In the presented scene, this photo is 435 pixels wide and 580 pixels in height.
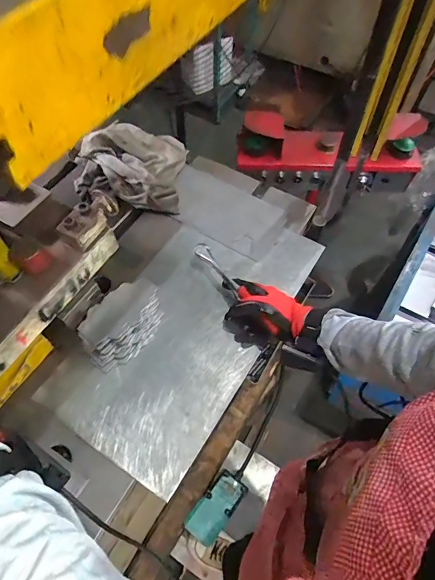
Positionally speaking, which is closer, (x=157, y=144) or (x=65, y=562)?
(x=65, y=562)

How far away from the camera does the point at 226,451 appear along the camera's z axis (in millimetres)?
1281

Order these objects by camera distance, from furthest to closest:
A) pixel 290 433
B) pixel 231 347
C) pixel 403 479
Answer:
1. pixel 290 433
2. pixel 231 347
3. pixel 403 479

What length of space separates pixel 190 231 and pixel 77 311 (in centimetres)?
27.0

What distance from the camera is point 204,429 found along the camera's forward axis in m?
0.57

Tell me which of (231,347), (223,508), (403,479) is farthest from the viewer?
(223,508)

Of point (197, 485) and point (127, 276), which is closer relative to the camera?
point (127, 276)

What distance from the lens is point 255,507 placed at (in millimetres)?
1230

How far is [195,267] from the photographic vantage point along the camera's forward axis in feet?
2.32

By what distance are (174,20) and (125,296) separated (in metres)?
0.40

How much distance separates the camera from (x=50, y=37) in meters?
0.24

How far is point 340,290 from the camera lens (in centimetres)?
199.4

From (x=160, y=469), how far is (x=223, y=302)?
27.8cm

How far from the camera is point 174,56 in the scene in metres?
0.35

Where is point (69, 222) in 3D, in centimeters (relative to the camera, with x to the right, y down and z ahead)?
(-20.5, -9.3, 54.4)

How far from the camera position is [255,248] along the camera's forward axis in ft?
2.41

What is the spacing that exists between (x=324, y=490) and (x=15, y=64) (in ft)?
1.59

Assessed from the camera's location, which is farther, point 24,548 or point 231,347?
point 231,347

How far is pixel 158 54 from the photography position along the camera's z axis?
1.079ft

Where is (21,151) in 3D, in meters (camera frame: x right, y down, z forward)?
(-0.128, -0.091, 0.257)

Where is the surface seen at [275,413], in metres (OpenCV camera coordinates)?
(0.234, 0.498, 1.552)

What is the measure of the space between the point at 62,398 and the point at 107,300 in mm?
169

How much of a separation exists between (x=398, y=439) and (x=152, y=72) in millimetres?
348
